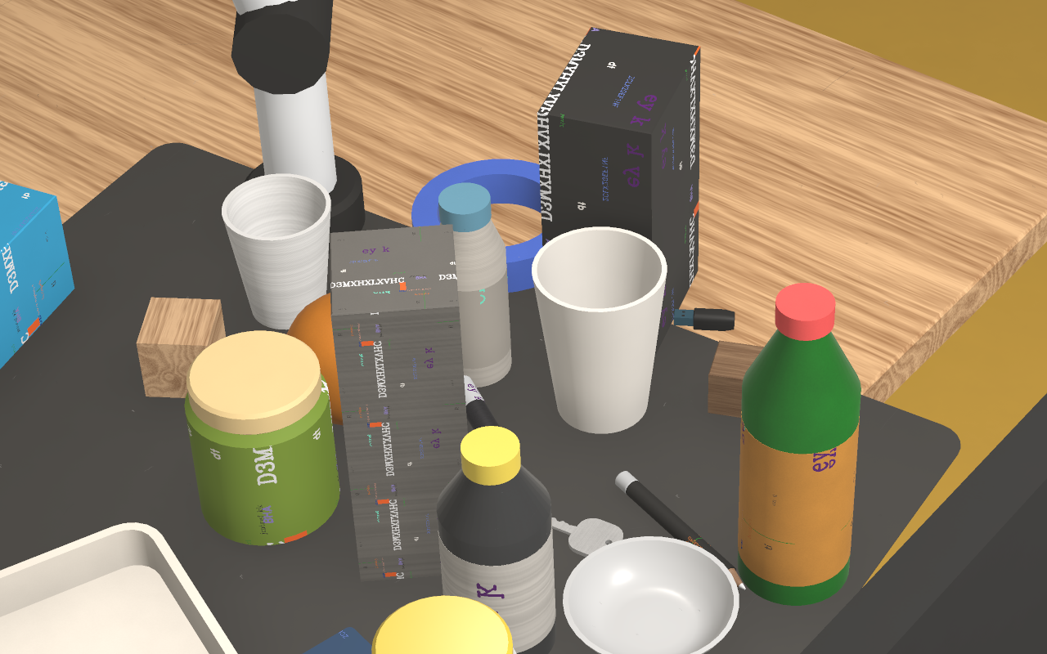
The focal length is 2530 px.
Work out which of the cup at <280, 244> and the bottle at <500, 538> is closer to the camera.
the bottle
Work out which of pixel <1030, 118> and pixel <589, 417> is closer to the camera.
pixel <589, 417>
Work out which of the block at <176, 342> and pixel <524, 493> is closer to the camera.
pixel <524, 493>
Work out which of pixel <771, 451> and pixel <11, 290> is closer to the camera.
pixel <771, 451>
